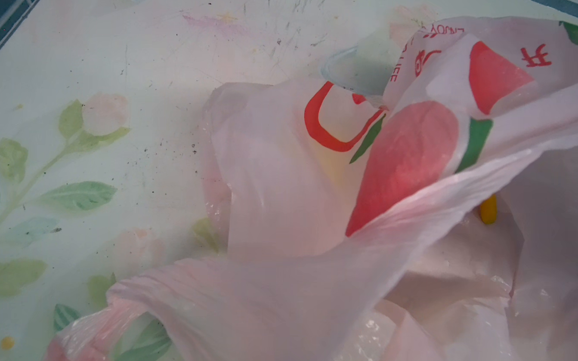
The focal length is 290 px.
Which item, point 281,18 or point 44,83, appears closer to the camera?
point 44,83

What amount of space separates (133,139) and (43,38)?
144mm

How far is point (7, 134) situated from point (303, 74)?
284mm

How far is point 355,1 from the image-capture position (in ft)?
1.391

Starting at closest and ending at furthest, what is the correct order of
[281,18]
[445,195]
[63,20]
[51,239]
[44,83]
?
[445,195] → [51,239] → [44,83] → [63,20] → [281,18]

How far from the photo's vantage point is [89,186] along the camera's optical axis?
23.7 cm

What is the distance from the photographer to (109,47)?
30.8cm

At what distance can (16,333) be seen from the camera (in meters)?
0.180

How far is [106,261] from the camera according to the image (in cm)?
21.3

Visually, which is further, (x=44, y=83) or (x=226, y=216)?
(x=44, y=83)

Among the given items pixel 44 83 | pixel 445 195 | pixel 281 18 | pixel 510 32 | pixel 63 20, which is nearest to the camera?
pixel 445 195

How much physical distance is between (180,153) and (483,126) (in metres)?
0.230

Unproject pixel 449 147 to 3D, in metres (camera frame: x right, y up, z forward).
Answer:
(0.066, 0.012, 0.123)

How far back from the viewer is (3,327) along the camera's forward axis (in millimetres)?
181

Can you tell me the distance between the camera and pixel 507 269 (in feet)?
0.843

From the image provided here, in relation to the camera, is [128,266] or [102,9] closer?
[128,266]

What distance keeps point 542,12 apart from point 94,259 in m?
0.697

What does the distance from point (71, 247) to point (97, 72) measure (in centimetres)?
16.7

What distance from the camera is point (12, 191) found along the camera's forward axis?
0.734 ft

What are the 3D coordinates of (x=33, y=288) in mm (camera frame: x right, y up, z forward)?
(-185, -73, 195)

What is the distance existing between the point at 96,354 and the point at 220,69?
269 mm

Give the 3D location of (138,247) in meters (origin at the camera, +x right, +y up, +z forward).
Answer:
(-0.121, -0.051, 0.223)

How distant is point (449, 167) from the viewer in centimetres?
12.3
